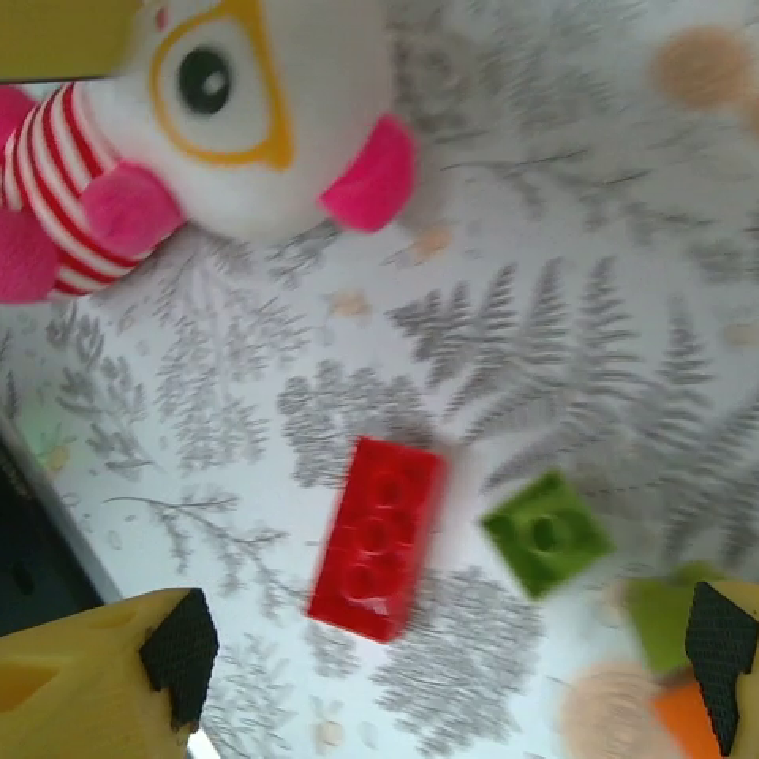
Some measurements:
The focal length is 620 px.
Which half of a mirrored copy of this photo contains the green brick seen at (549, 532), right or left? -> Left
With x counting up from the image's left edge, would assigning the long red brick seen at (378, 538)'s x to the green brick seen at (549, 532) by mistake give an x that is too large or too small? -> Too small
If the pink-and-yellow plush toy drifted to the left in the image, would it gain clearance from the long red brick seen at (378, 538)? -> Yes
From the camera's point of view, which way should the gripper move to reach the pink-and-yellow plush toy, left or right? -> Left
